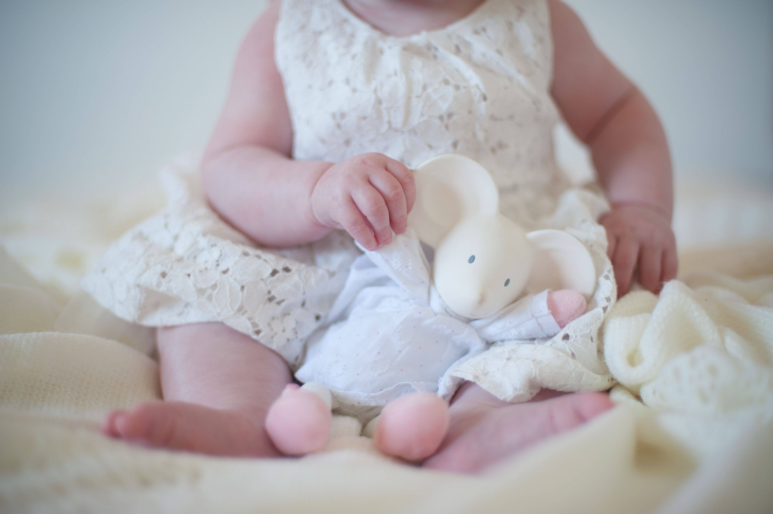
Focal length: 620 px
Looking at the point at 73,354 and the point at 408,150, what sits nearer the lens is the point at 73,354.
From where the picture was taken, the toy mouse is about 335 mm away.
The estimated depth of the point at 523,314 from the camera is 329 mm.
A string stretched from the toy mouse at 429,312 to the point at 523,314 would measure 50 mm.
